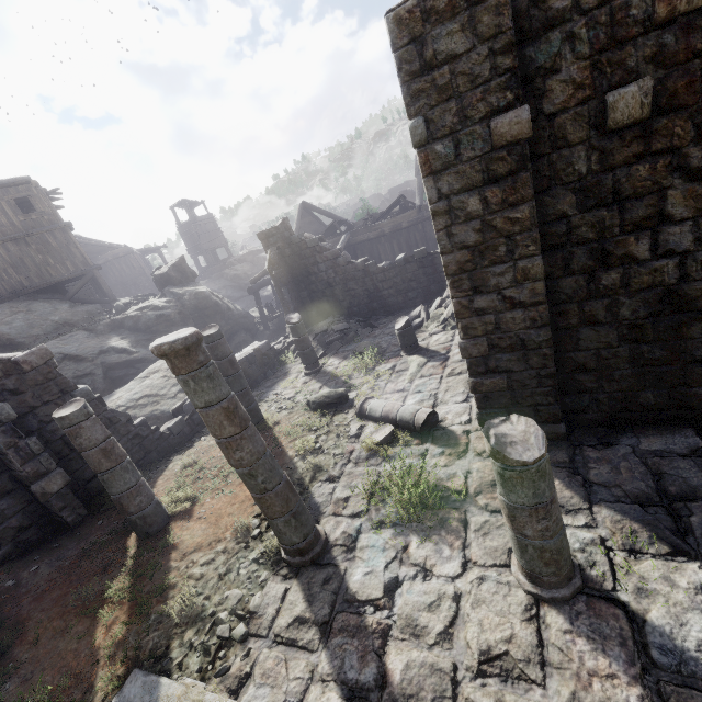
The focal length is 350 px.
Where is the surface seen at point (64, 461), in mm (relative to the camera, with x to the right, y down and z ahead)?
(-6531, 2510, 7992)

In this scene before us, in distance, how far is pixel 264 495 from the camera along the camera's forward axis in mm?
4980

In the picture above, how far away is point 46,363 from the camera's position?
798cm

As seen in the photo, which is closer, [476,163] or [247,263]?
[476,163]

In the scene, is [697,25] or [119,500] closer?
[697,25]

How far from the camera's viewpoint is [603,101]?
4.10 metres

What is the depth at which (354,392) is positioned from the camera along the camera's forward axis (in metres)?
10.4

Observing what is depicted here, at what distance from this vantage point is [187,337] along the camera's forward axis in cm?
412

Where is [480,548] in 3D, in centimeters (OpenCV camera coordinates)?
(176, 268, 475)

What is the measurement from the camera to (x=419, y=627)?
13.6 ft

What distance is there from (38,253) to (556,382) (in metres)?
27.8

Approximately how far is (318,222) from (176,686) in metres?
29.1

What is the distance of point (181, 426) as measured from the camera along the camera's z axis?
10758 mm

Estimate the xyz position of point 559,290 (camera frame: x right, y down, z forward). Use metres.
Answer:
(3.09, -0.90, 5.19)

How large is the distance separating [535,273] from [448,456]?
3567 millimetres

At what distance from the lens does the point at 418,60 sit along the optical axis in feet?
13.7

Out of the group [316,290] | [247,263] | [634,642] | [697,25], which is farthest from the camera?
[247,263]

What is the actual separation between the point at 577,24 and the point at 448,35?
1418 mm

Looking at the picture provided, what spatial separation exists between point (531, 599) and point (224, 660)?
393 centimetres

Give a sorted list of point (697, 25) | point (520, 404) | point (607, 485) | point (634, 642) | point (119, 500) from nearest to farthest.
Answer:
1. point (634, 642)
2. point (697, 25)
3. point (607, 485)
4. point (520, 404)
5. point (119, 500)

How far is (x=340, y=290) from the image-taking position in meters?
17.1

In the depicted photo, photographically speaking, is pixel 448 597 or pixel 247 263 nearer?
pixel 448 597

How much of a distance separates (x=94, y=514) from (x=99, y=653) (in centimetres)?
380
